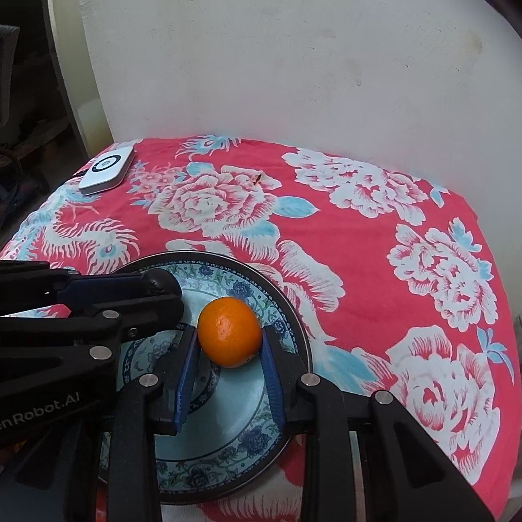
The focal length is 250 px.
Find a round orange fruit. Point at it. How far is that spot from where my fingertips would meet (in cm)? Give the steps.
Where the fingertips would meet: pixel (233, 338), depth ~ 12.9 cm
Round orange fruit: pixel (229, 338), depth ~ 10.3 cm
Forward = object depth - fingertip depth = 10.3 - 12.9 = -2.6 cm
Right of the fingertips ~ -0.2 cm
Down from the fingertips ~ -0.7 cm
Distance = sqrt(forward**2 + right**2 + down**2) = sqrt((-2.6)**2 + (-0.2)**2 + (-0.7)**2) = 2.7 cm
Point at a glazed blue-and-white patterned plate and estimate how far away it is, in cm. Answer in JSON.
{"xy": [231, 406], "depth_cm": 10.9}
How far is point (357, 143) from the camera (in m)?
0.241
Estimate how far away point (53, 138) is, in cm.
179.8
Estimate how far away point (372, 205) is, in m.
0.203
